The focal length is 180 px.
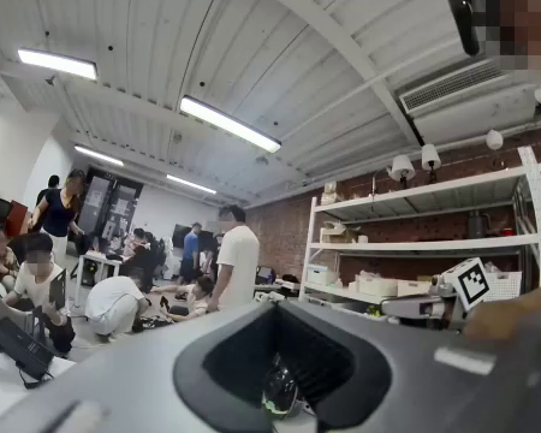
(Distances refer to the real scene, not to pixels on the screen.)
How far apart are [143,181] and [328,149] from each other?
485.4 centimetres

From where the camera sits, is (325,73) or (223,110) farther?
(223,110)

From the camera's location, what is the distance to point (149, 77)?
1597mm

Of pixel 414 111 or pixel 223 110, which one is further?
pixel 223 110

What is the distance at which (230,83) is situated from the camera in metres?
1.690

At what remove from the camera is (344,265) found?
2243 millimetres

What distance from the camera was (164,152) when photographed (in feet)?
11.227

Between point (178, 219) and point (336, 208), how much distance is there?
189.07 inches

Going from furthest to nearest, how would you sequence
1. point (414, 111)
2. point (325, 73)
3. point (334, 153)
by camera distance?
point (334, 153)
point (325, 73)
point (414, 111)

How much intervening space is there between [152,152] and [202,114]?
8.551ft

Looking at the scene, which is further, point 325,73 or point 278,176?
point 278,176

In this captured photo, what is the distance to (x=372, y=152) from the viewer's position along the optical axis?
239.0 centimetres

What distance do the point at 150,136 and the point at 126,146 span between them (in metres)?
1.055

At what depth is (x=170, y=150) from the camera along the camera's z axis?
3347 millimetres

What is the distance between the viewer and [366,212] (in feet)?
6.201

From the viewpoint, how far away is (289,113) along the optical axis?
6.638ft

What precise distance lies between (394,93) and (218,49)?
1746 mm

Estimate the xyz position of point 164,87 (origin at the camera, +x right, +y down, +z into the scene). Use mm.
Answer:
(-1310, -1590, 1756)

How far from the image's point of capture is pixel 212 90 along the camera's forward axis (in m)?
1.807

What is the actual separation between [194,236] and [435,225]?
152.42 inches

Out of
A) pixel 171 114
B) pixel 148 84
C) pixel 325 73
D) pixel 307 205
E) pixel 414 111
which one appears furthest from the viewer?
pixel 307 205

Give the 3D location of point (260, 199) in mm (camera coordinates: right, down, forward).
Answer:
(-274, -470, 4844)

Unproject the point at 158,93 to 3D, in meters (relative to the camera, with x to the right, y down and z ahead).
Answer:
(-1.455, -1.594, 1.850)
